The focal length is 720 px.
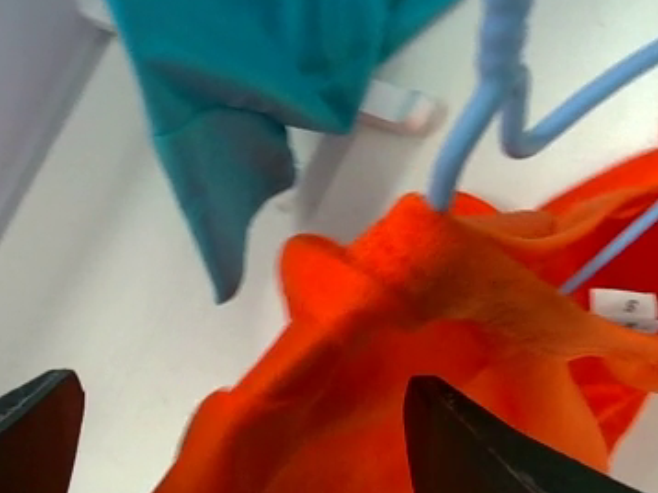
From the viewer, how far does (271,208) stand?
0.614m

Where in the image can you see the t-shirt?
(329, 462)

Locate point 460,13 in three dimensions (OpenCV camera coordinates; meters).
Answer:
(0.103, -0.184, 0.600)

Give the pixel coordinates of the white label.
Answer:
(627, 304)

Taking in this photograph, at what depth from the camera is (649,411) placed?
490 mm

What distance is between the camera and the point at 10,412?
11.3cm

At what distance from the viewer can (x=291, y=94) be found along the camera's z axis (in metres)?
0.502

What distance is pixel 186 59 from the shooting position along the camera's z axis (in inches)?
15.55

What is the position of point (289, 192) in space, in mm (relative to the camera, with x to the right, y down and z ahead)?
(-34, -45, 612)

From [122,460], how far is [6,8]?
0.409 meters

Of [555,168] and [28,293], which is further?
[28,293]

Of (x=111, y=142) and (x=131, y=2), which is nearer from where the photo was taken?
(x=131, y=2)

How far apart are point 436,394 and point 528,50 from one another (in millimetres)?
499

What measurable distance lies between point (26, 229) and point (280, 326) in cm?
29.4

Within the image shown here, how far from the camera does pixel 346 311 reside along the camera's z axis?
140 mm

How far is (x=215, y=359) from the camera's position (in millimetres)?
598

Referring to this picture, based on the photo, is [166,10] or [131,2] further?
[166,10]

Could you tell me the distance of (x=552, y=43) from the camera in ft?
1.873

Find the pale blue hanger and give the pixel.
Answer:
(502, 57)

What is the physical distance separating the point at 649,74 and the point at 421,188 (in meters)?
0.177
